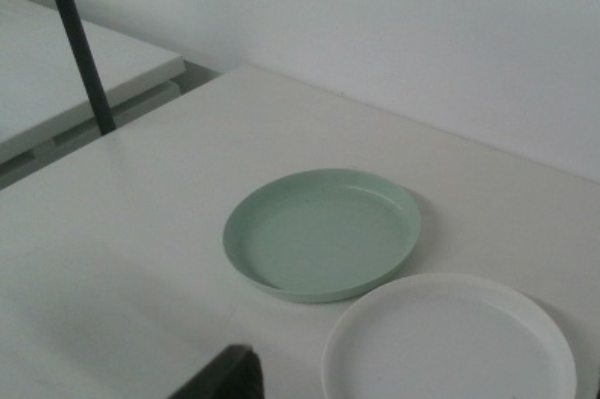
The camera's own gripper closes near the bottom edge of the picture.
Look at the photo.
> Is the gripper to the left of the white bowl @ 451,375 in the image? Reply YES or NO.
YES
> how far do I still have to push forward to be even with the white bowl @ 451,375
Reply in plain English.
Projected onto the approach axis, the distance from the fingertips to the white bowl @ 451,375 comes to 34.4 cm.
